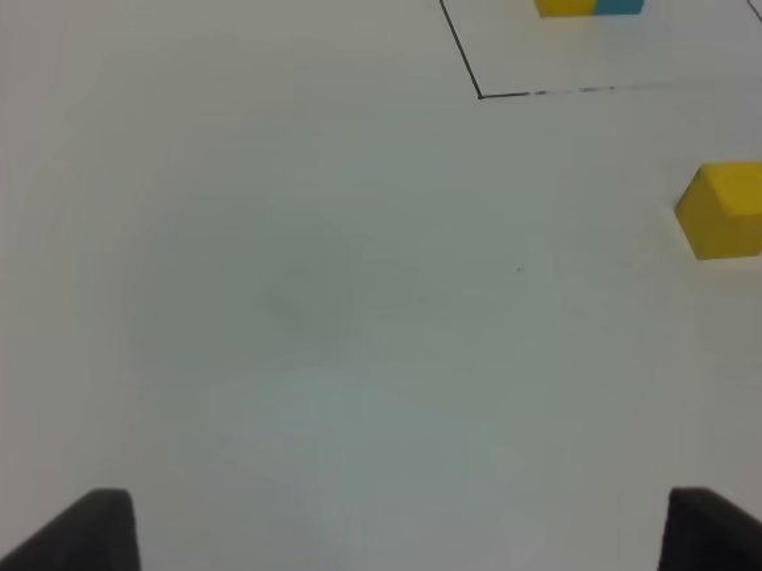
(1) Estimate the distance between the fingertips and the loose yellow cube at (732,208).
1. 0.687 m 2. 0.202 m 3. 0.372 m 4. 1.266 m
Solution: 3
